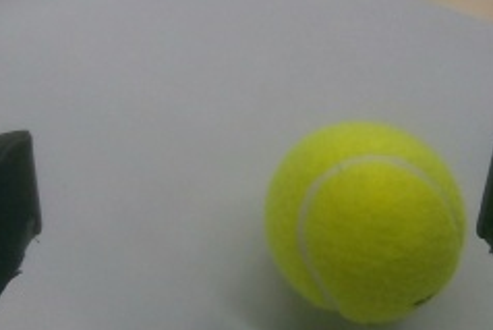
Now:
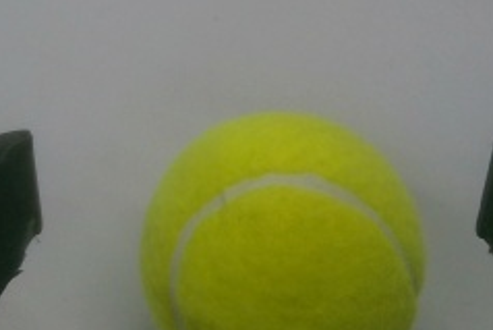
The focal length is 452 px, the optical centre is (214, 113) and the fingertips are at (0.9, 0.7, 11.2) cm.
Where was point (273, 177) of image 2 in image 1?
[372, 156]
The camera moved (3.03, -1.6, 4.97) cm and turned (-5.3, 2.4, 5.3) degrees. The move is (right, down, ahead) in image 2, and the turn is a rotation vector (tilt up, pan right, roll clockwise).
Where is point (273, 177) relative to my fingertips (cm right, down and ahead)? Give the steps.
Match in image 1: (372, 156)
Lens distortion: small
Corrected for the turn = (372, 156) rotated by (5.3, -2.4, -5.3) degrees = (352, 100)
Disparity in x = 352 − 273 = 79 px
Pixels from centre = 352 − 214 = 138 px
Depth = (focal length × move right − pixels from centre × move ahead) / disparity = (452 × 3.03 − 138 × 4.97) / 79 = (1369.56 − 685.86) / 79 = 683.7 / 79 = 8.7 cm
Right of the camera = (x − centre x) × depth / focal length = (273 − 214) × 8.7 / 452 = 1.1 cm
Down from the camera = (y − centre y) × depth / focal length = (177 − 113) × 8.7 / 452 = 1.2 cm
Offset = (right, down, depth) − fingertips = (1.1, 1.2, 8.7) − (0.9, 0.7, 11.2) = (0.2, 0.5, -2.5) cm
Would the fingertips close on that exact spot? maybe
